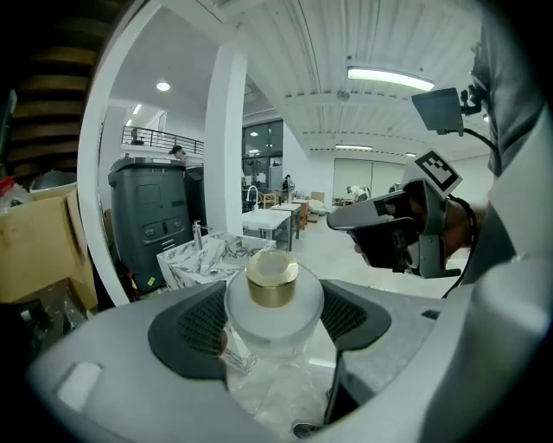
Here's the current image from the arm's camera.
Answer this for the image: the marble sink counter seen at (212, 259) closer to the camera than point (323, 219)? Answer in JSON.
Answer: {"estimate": true}
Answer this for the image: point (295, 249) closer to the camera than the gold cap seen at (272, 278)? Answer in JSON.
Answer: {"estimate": false}
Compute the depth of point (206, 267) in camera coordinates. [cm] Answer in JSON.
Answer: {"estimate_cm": 69.3}
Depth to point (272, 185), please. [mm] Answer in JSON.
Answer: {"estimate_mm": 6541}
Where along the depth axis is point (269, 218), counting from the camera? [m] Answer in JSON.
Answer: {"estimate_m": 1.403}
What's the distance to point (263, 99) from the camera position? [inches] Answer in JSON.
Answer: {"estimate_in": 181.9}
